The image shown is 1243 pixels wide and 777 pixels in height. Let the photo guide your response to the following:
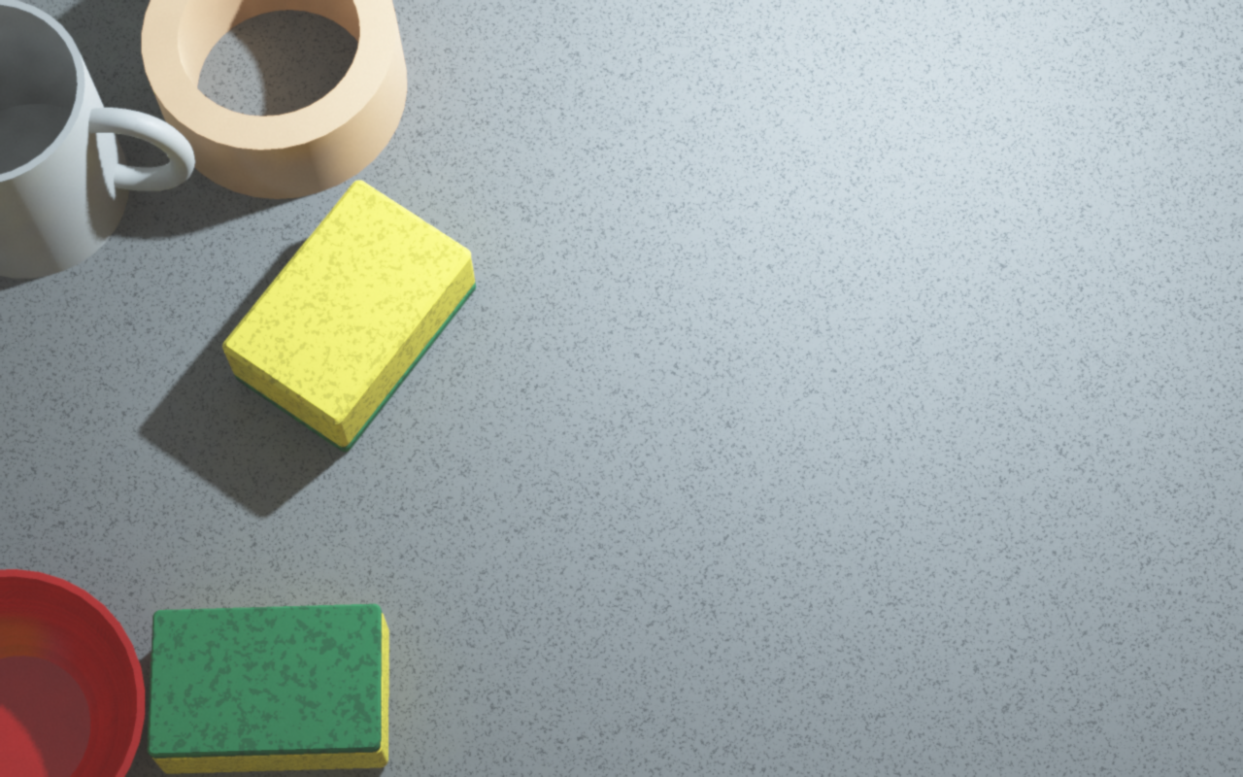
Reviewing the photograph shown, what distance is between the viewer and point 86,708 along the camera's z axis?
40.97 inches

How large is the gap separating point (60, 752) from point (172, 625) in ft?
0.229

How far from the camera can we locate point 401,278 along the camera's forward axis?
106.9 centimetres

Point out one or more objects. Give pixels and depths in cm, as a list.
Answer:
- mug [82,161]: 105.6 cm

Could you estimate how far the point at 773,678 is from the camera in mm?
1045

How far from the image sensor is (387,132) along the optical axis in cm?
112.4

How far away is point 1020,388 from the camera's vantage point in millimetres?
1086

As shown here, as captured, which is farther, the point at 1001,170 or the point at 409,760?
the point at 1001,170

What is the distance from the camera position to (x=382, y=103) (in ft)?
3.607

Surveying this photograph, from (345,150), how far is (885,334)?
23.7cm

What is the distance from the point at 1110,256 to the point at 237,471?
37.3cm

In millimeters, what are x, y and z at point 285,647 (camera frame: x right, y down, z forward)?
(-129, 100, 1018)

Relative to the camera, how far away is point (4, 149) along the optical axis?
1128 millimetres

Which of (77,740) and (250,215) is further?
(250,215)

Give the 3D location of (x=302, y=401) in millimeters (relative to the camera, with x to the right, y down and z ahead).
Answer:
(-127, 5, 1052)

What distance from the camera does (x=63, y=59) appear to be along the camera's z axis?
3.543 ft
